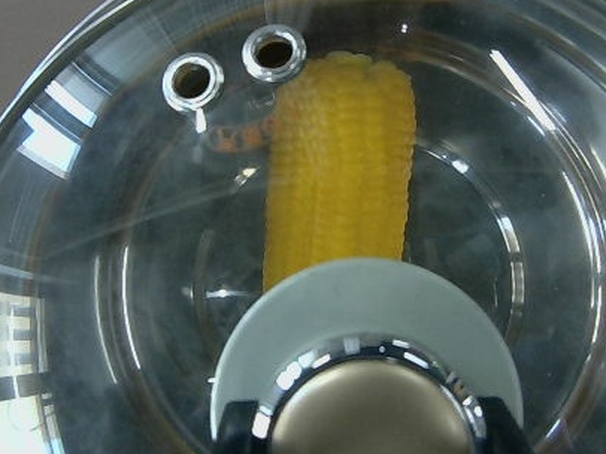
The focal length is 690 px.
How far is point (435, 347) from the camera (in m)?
0.15
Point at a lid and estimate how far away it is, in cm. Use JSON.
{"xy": [578, 199], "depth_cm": 25.0}
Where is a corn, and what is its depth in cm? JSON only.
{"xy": [338, 173], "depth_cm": 22.4}
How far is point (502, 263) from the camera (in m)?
0.28
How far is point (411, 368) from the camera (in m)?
0.13
